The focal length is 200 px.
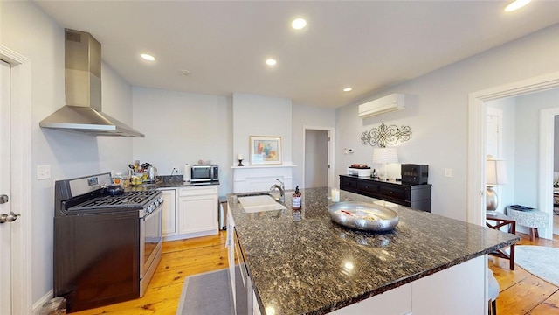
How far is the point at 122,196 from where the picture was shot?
2.18 metres

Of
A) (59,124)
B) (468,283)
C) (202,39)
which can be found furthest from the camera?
(202,39)

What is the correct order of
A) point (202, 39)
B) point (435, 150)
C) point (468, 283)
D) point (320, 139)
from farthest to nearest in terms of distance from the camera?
point (320, 139) > point (435, 150) > point (202, 39) > point (468, 283)

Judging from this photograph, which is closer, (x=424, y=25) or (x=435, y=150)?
(x=424, y=25)

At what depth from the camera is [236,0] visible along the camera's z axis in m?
1.54

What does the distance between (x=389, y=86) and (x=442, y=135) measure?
120 cm

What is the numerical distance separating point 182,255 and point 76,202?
1.38 metres

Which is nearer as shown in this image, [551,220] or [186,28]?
[186,28]

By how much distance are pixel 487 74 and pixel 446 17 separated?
113 cm

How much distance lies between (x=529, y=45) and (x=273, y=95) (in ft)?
10.7

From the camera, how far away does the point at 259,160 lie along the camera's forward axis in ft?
13.0

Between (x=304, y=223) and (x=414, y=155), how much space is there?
2.72m

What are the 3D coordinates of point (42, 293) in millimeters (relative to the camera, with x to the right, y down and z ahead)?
(-1955, 1120, 1638)

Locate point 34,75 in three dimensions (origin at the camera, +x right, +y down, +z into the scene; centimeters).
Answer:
(-195, -65, 158)

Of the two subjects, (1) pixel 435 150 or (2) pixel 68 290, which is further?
(1) pixel 435 150

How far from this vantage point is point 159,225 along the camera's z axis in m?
2.36

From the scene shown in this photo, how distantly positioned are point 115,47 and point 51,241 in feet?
6.58

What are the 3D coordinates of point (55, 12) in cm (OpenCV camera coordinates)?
(-189, -122, 168)

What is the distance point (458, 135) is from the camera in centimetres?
257

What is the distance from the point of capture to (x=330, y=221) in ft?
4.31

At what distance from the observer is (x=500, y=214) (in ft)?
8.84

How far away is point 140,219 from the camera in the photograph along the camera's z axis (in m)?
1.86

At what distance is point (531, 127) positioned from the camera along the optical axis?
3.23 m
